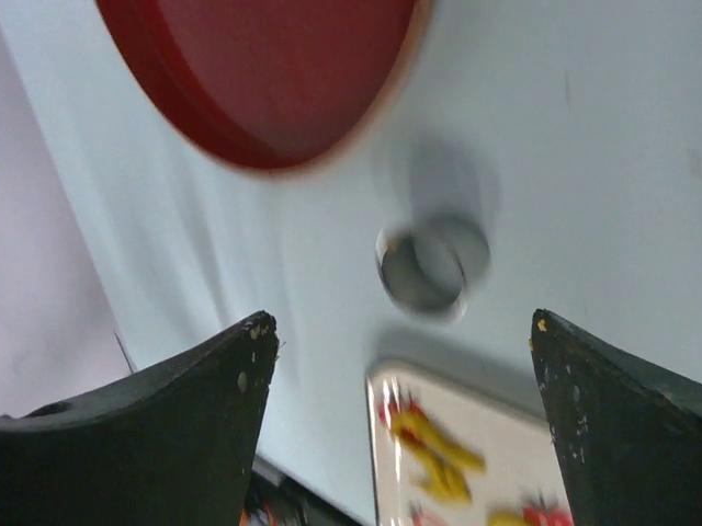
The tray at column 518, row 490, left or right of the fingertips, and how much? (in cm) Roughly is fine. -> Looks like 8 centimetres right.
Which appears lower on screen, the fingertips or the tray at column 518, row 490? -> The tray at column 518, row 490 is lower in the camera image.
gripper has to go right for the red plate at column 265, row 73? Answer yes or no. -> no
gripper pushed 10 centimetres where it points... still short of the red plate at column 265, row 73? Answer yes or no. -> yes
